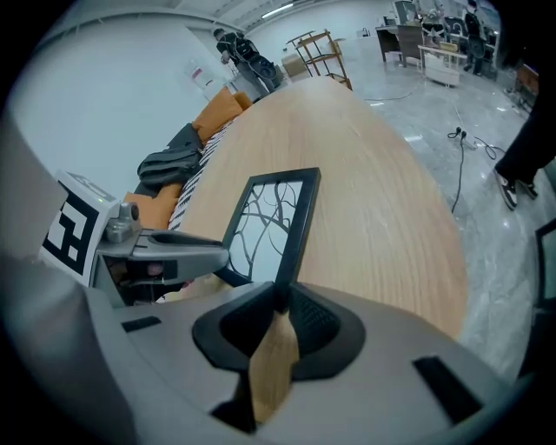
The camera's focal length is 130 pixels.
Question: How far does the camera sit from the spot at column 355, row 263?
A) 8.1 inches B) 3.7 inches
Answer: B

Question: How far does the camera sit from the spot at column 350, row 213?
A) 2.7 inches B) 1.7 inches C) 4.5 inches D) 7.4 inches
Answer: C

Question: How far does the camera sit from the spot at column 263, row 203?
A) 3.3 inches B) 6.6 inches
Answer: B

